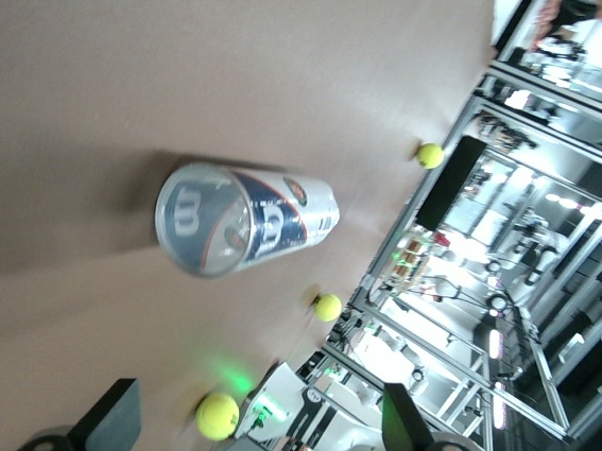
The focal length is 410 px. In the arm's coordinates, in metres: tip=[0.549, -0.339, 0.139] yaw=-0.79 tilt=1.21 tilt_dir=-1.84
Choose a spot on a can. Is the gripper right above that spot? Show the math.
Can: pixel (234, 237)
Spot straight below the gripper: (39, 231)
Offset right in the image ~ 0.079 m
Offset up in the image ~ -0.057 m
Image right, in the arm's axes = (cos(yaw), sin(yaw)) = (cos(-0.79), sin(-0.79)) = (0.704, -0.710)
Image up, in the arm's axes = (-sin(yaw), cos(yaw)) = (0.710, 0.704)
Move = offset right * image right + offset up * image up = 0.079 * (0.704, -0.710) + (-0.057) * (0.710, 0.704) = (0.015, -0.096) m
New position = tip + move = (0.549, -0.339) + (0.015, -0.096) = (0.564, -0.435) m
Distance to move = sqrt(0.015**2 + (-0.096)**2) = 0.097 m
Lined up (within 0.02 m)? 0.097 >= 0.02, so no
